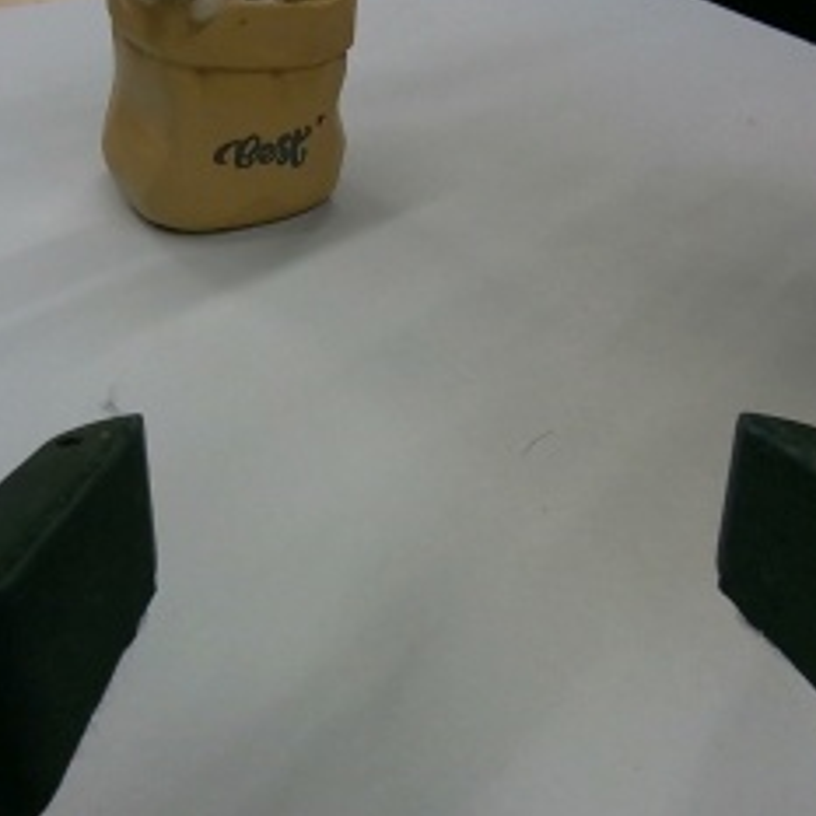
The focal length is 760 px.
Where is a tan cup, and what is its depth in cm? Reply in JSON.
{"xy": [225, 141], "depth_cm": 23.7}
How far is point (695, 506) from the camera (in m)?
0.210
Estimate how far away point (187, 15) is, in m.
0.212
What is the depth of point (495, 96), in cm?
38.0
